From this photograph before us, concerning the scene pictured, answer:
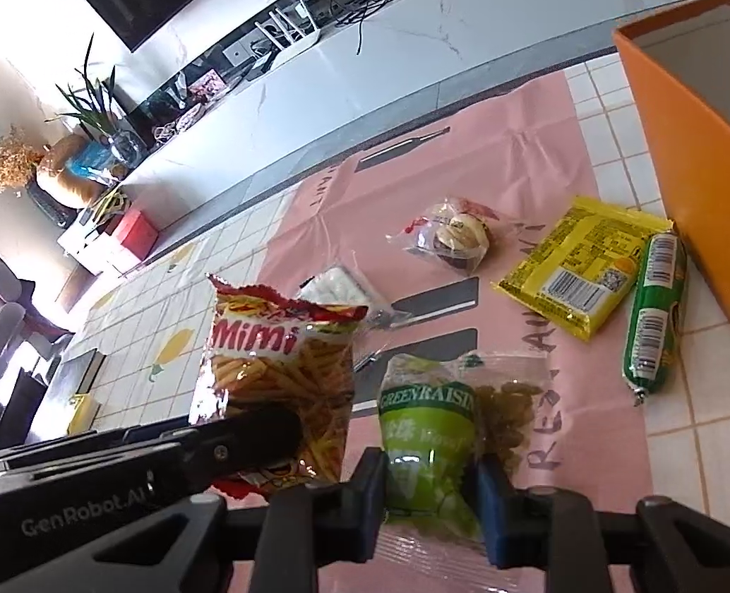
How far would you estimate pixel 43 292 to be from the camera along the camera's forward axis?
2.398 meters

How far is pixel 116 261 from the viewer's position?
219.0 centimetres

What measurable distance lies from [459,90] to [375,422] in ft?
4.594

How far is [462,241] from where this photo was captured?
0.311m

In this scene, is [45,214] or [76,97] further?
[45,214]

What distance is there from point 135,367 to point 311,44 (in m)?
1.399

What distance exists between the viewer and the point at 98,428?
499 mm

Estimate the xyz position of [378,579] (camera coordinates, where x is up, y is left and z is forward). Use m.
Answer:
(-0.130, -0.003, 0.219)

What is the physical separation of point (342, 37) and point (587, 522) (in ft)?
5.558

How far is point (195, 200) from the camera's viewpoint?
2.117m

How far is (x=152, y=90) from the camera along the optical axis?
6.689 ft

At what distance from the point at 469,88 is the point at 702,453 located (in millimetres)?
1455

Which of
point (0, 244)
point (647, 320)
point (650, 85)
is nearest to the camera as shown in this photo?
point (650, 85)

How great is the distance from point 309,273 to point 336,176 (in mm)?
134

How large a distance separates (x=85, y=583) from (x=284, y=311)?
0.435ft

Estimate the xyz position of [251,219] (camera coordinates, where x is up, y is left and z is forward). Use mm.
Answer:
(85, 126, 574)

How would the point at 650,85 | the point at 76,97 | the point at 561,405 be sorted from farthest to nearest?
the point at 76,97
the point at 561,405
the point at 650,85

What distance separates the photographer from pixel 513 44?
57.06 inches

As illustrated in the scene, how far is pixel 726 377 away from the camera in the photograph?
0.184 m

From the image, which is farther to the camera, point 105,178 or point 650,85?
point 105,178

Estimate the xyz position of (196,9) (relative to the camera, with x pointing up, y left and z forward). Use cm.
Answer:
(109.6, 67.1, 173.9)

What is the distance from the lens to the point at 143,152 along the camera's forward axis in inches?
82.86
